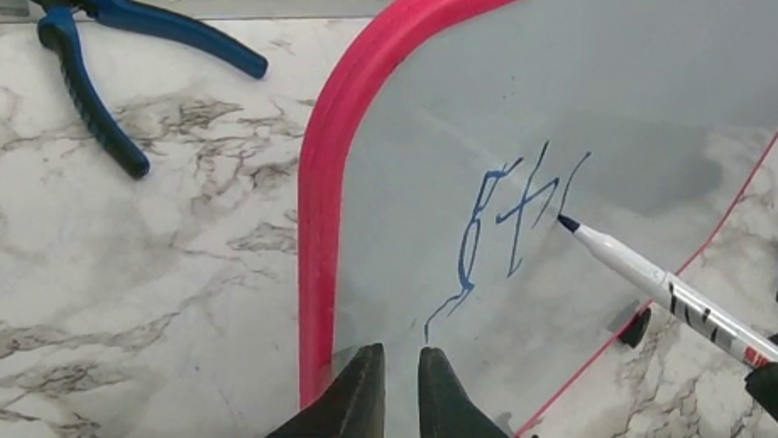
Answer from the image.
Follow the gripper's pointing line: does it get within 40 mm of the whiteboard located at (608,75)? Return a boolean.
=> False
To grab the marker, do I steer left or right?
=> The marker? right.
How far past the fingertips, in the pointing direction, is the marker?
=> That'd be 43 mm.
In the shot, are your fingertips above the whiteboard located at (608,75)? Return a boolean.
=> False.
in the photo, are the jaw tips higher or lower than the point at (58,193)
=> The jaw tips are lower in the photo.
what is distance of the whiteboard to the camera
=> Maybe 161 mm.
